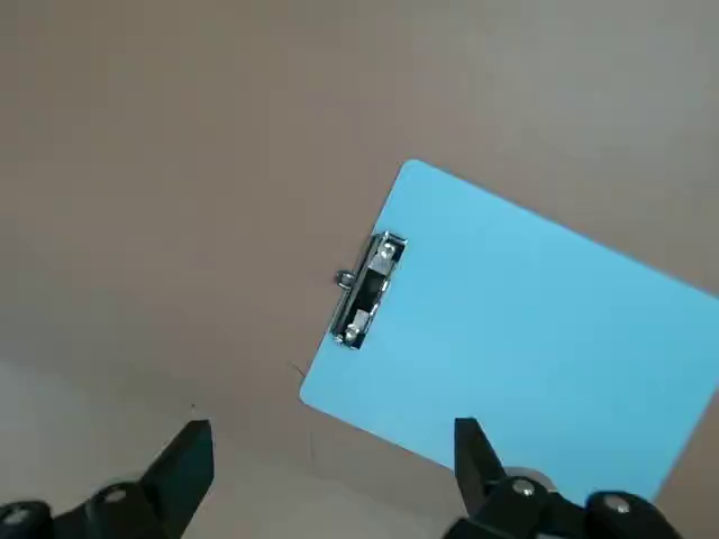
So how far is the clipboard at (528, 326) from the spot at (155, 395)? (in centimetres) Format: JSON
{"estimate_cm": 31.6}
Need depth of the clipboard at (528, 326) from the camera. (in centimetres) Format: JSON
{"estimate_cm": 34.7}
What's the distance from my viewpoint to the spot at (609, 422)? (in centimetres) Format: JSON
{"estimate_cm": 34.9}
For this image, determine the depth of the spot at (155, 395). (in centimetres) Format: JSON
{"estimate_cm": 36.9}
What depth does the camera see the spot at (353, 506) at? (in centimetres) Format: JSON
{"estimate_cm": 36.9}
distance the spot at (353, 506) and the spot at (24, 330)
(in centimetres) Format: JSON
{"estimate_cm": 31.9}
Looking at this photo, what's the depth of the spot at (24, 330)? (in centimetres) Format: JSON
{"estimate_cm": 36.9}
